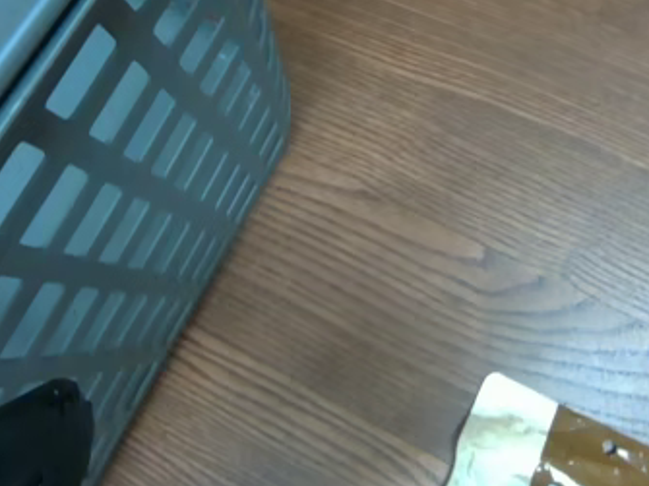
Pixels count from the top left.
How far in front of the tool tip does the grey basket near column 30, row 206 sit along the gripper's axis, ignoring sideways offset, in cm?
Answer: 8 centimetres
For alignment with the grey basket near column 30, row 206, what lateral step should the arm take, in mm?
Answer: left: 102 millimetres
